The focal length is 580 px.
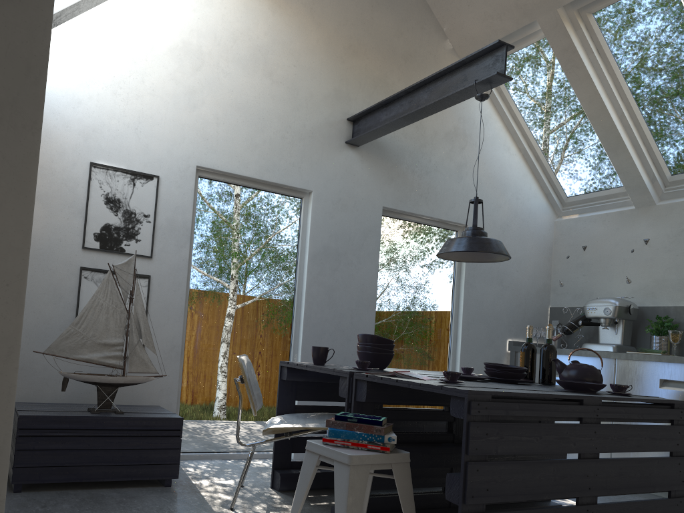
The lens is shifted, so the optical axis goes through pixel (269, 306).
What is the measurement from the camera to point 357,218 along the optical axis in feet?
15.9

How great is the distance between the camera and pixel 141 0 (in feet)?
13.3

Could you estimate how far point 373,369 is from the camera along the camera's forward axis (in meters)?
3.52

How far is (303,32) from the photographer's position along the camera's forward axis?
15.2 ft

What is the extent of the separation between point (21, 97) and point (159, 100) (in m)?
2.19

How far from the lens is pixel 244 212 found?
4493 millimetres

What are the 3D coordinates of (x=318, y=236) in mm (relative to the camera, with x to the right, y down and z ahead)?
(400, -558, 4684)

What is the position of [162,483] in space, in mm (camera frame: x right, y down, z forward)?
(-650, 1059, 3484)

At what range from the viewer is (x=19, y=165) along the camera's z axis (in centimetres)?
204

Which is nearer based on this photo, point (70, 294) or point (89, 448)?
point (89, 448)

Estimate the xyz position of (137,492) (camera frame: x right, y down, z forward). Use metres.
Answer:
(-0.76, 1.05, 3.28)

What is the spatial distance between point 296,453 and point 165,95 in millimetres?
2837

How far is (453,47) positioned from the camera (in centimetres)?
537

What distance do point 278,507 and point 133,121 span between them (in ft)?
8.85

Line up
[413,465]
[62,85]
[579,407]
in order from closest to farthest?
1. [579,407]
2. [413,465]
3. [62,85]

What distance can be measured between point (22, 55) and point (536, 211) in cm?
517

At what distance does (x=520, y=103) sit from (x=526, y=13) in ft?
3.18

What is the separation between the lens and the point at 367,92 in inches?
194

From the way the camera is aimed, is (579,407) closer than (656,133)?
Yes

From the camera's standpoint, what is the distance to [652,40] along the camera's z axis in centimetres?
436

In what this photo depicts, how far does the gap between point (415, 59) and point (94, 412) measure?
4049 mm

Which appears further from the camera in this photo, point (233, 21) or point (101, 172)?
point (233, 21)

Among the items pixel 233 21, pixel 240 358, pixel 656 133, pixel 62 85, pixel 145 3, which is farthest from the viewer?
pixel 656 133
